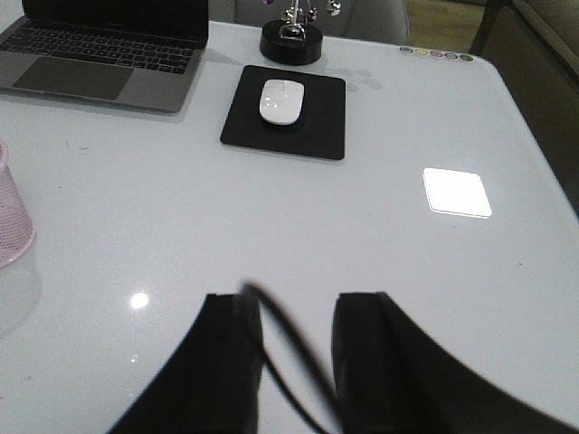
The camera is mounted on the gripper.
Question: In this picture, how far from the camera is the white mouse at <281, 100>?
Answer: 0.616 metres

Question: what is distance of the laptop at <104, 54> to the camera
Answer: 0.671 metres

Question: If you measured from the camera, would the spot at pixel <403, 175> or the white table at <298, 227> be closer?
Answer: The white table at <298, 227>

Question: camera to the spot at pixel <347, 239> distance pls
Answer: 0.483 metres

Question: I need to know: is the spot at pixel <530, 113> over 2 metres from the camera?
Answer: No

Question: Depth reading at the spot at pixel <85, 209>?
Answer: 0.472 metres

